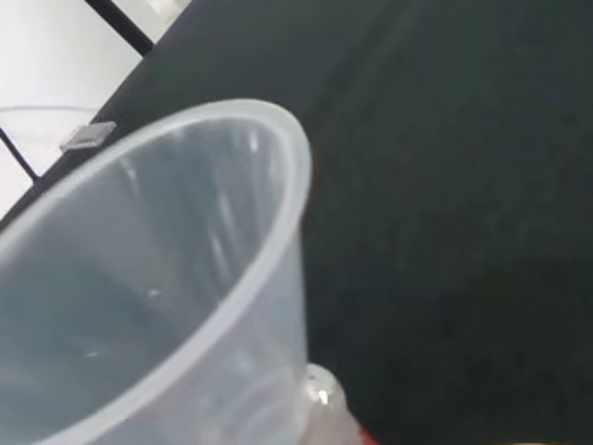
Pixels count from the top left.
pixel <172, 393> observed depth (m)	0.13
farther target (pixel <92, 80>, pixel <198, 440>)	pixel <92, 80>
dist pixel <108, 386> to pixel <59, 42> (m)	2.70
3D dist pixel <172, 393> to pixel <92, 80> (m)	2.78
